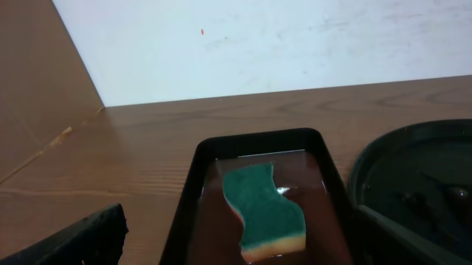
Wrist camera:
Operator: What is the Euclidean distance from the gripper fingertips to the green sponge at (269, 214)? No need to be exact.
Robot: 17 cm.
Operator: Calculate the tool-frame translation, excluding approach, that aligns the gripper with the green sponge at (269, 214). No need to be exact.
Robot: Right by 3 cm, down by 12 cm.
